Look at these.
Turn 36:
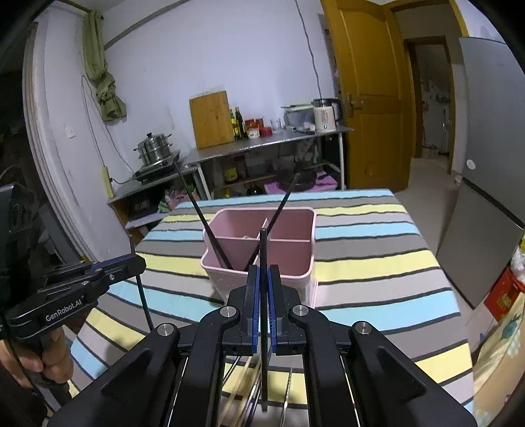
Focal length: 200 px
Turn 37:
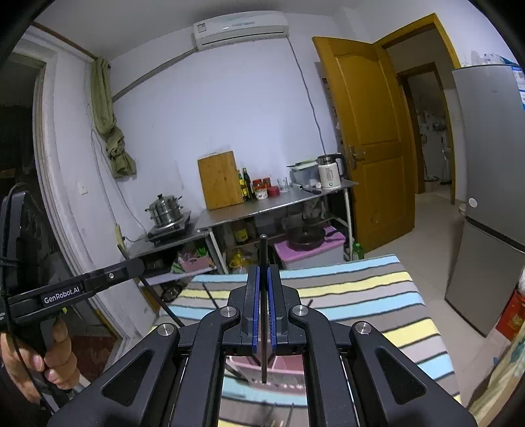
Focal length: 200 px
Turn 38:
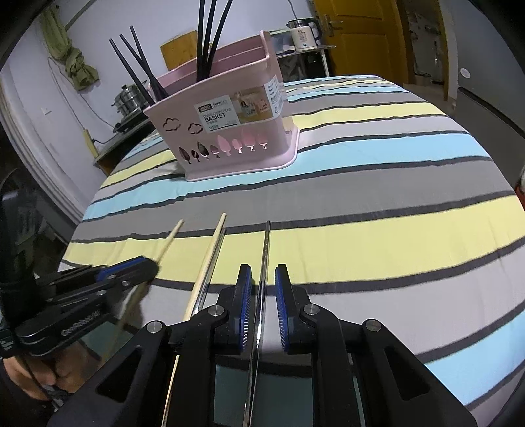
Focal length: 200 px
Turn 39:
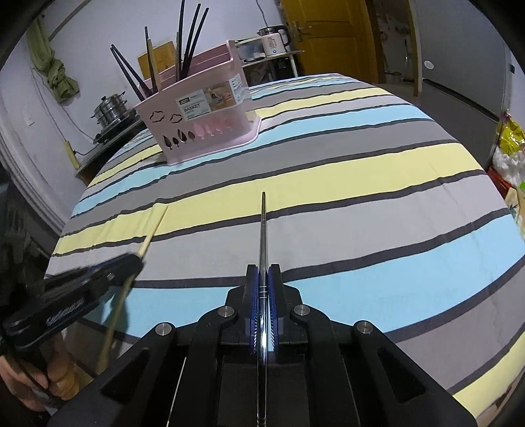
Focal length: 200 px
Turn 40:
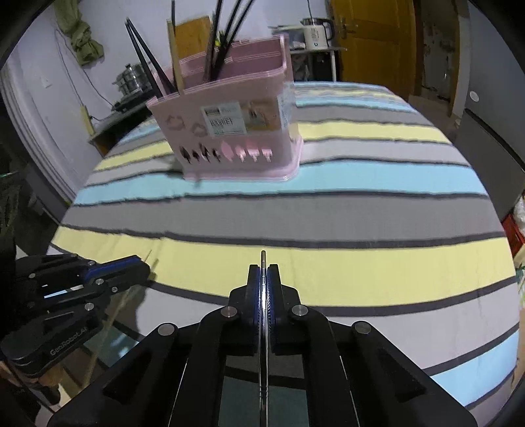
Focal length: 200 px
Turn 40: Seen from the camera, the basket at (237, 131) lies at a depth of 6.8 in.
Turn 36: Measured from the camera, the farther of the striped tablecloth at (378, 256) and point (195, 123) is point (195, 123).
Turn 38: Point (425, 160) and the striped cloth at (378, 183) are 2.6 in apart.
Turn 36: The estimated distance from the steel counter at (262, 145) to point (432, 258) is 44.3 in.
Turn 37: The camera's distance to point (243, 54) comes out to 52.8 in.
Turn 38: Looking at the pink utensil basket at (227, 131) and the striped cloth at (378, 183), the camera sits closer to the striped cloth.
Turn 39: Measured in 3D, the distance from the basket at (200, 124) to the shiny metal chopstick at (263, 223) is 6.4 in.
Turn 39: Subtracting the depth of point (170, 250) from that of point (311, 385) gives -4.7 in.
